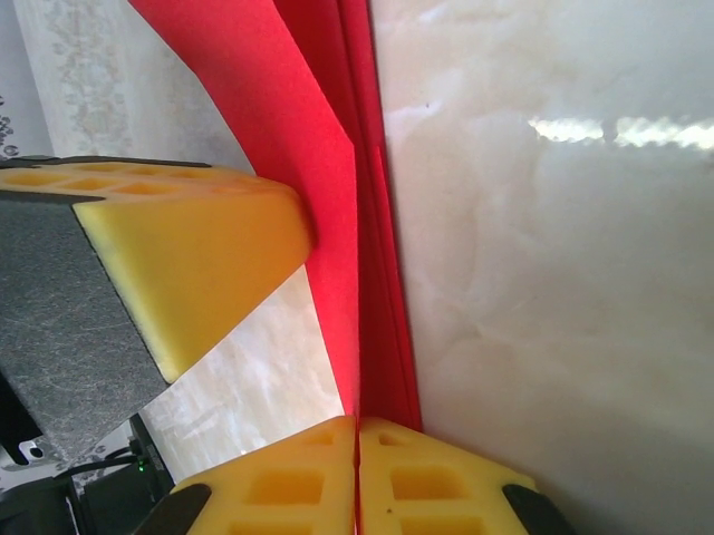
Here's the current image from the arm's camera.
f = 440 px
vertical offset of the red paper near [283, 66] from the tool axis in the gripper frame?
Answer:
Up: 7.2 centimetres.
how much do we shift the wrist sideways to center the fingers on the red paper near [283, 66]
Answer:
Left: 1.4 centimetres.
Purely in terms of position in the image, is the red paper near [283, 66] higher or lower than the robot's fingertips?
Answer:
Higher.
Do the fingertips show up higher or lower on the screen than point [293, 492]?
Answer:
Higher.
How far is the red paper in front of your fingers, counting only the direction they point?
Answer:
Around 2.1 centimetres.
